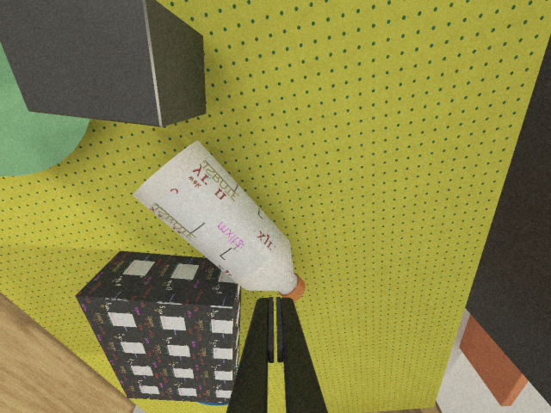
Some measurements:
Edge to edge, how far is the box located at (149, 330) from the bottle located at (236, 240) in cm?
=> 1.0 centimeters
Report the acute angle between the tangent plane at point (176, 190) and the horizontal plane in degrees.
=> 20°
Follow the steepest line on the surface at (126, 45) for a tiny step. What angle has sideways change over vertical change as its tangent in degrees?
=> 90°
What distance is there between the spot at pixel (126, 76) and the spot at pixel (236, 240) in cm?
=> 12.4 centimeters
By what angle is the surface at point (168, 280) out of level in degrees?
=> 90°
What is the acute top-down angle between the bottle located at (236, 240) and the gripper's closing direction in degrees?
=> 53°
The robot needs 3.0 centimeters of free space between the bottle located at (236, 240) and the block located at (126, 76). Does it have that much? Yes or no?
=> no
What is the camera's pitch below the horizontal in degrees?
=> 62°
